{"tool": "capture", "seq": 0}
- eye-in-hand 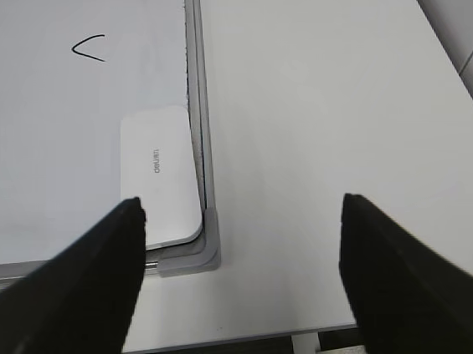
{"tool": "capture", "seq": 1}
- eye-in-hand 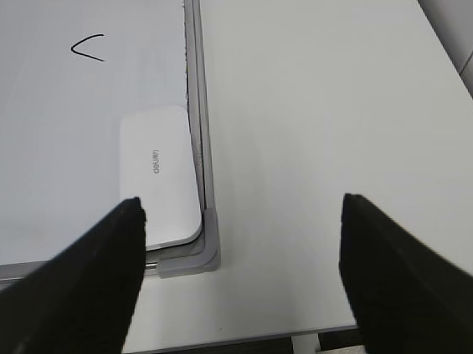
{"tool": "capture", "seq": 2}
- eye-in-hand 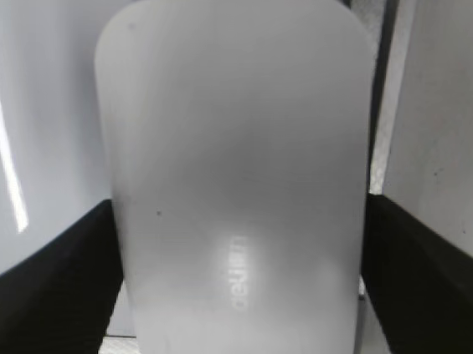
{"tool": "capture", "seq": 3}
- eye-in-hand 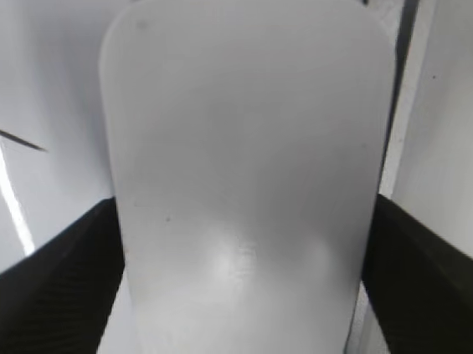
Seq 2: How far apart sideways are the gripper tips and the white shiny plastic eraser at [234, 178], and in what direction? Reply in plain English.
It's 2 millimetres to the left.
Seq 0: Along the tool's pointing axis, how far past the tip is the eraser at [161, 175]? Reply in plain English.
Roughly 205 millimetres ahead of the tips.
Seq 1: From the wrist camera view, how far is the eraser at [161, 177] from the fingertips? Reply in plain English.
I'd put it at 231 millimetres.
